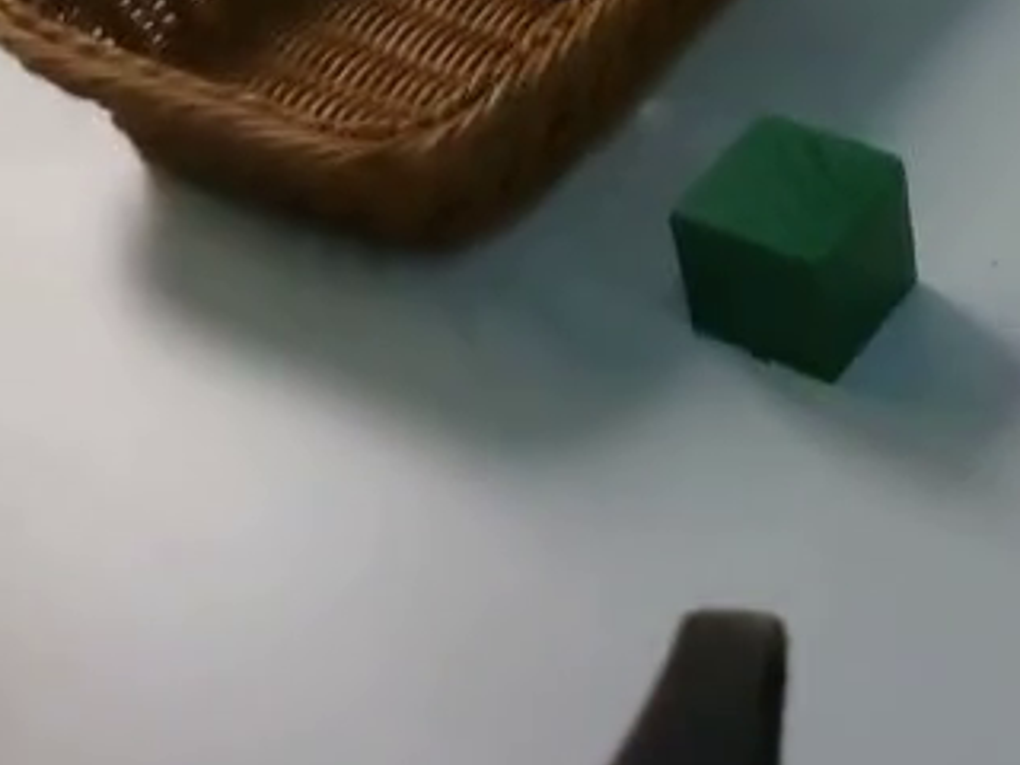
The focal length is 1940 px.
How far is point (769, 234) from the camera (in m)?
0.527
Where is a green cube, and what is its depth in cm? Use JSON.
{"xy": [788, 231], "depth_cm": 52.7}
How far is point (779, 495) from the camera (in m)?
0.524
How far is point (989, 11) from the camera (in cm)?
67.1
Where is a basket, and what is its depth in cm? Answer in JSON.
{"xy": [294, 7], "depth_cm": 69.6}
